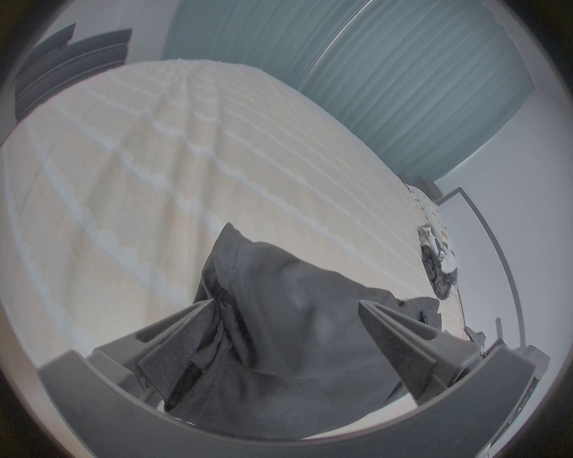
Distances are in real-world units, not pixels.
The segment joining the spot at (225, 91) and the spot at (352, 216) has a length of 44 cm.
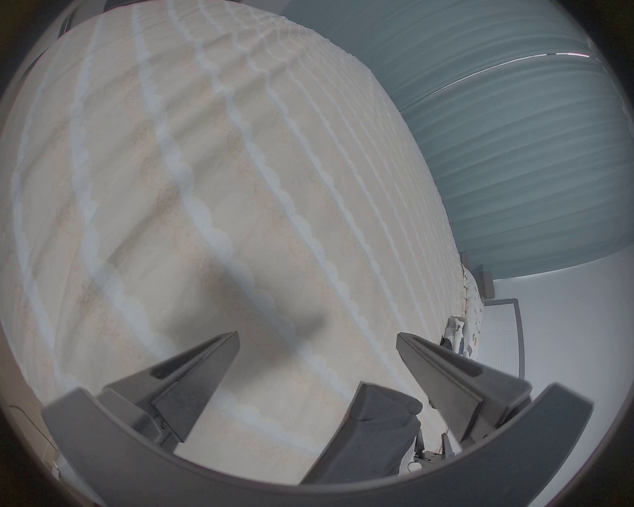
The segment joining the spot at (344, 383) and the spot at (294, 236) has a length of 18 cm.
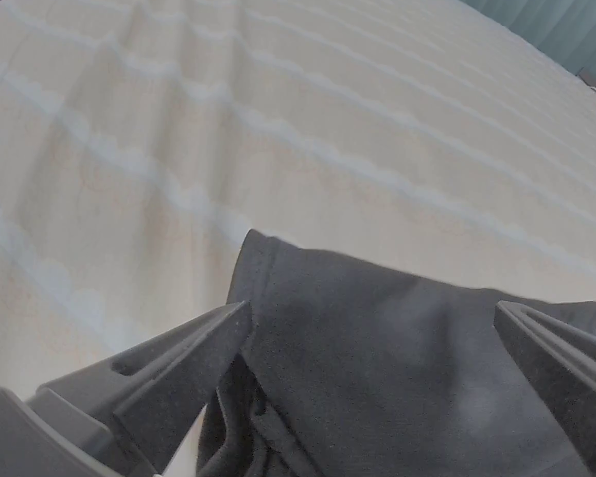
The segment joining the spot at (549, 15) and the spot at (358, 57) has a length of 149 cm.
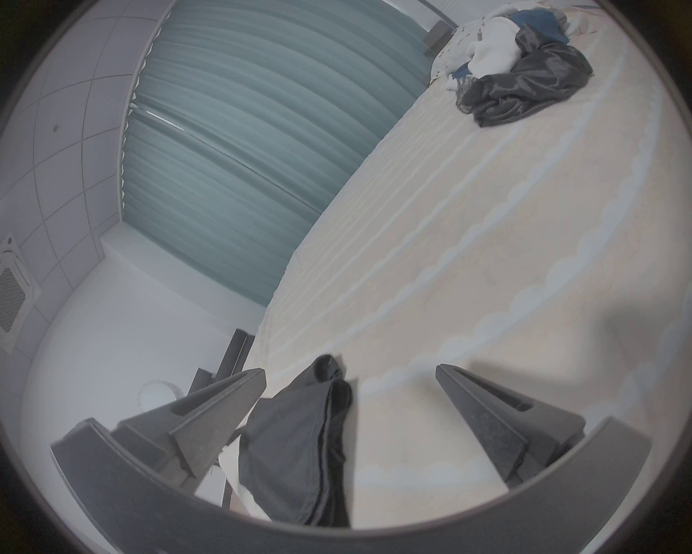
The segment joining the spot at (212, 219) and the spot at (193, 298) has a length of 101 cm.
